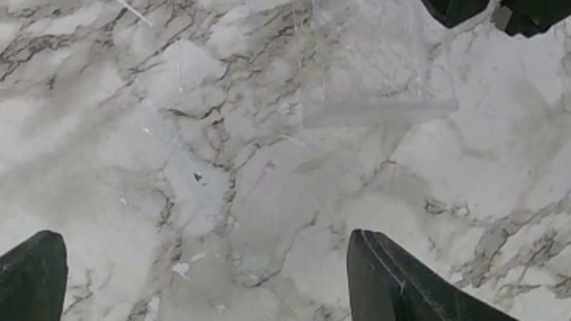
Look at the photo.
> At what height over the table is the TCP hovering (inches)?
7.4
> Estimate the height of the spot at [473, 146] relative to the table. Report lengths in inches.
0.0
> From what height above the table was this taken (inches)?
13.1
